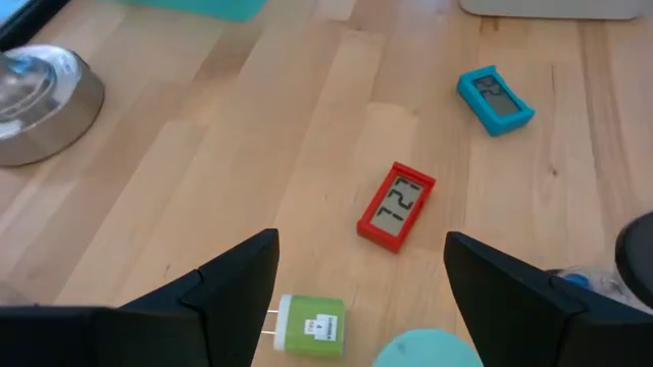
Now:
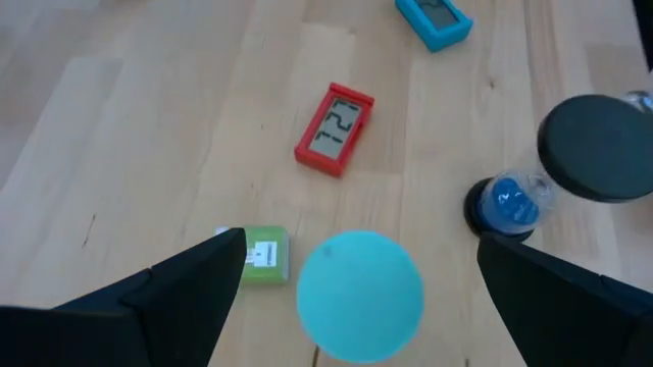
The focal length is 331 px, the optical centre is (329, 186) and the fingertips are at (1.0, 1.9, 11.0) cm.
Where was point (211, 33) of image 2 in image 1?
[286, 107]
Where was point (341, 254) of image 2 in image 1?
[415, 352]
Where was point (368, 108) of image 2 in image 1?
[429, 189]
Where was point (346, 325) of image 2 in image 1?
out of view
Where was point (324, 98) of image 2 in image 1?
[387, 176]
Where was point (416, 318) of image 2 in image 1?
out of view
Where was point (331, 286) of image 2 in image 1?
out of view
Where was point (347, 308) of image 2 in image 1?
out of view
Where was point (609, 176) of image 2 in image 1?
out of view
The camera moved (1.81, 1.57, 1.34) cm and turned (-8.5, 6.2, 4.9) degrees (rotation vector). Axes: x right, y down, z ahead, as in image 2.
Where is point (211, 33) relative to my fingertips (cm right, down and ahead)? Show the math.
Match in image 1: (286, 107)
Lens distortion: small
Corrected for the turn = (286, 107) rotated by (8.5, -6.2, -4.9) degrees = (237, 56)
Parallax in x = 237 − 211 = 26 px
Pixels from centre = 237 − 329 = -92 px
Depth = (focal length × move right − pixels from centre × move ahead) ÷ parallax = (331 × 1.81 − (-92) × 1.34) ÷ 26 = (599.11 − (-123.28)) ÷ 26 = 722.39 ÷ 26 = 27.8 cm
Right of the camera ≈ -10.0 cm
Down from the camera ≈ -13.0 cm
Offset = (right, down, depth) − fingertips = (-10.0, -13.0, 27.8) − (1.0, 1.9, 11.0) = (-11.0, -14.9, 16.8) cm
If I closed now, would that point be between the fingertips? no
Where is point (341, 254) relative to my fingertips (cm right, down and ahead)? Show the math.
Match in image 1: (415, 352)
Lens distortion: small
Corrected for the turn = (415, 352) rotated by (8.5, -6.2, -4.9) degrees = (385, 286)
Parallax in x = 385 − 341 = 44 px
Pixels from centre = 385 − 329 = 56 px
Depth = (focal length × move right − pixels from centre × move ahead) ÷ parallax = (331 × 1.81 − 56 × 1.34) ÷ 44 = (599.11 − 75.04) ÷ 44 = 524.07 ÷ 44 = 11.9 cm
Right of the camera = (x − centre x) × depth ÷ focal length = (341 − 329) × 11.9 ÷ 331 = 0.4 cm
Down from the camera = (y − centre y) × depth ÷ focal length = (254 − 186) × 11.9 ÷ 331 = 2.4 cm
Offset = (right, down, depth) − fingertips = (0.4, 2.4, 11.9) − (1.0, 1.9, 11.0) = (-0.6, 0.5, 0.9) cm
If I closed now, would that point be between the fingertips? maybe
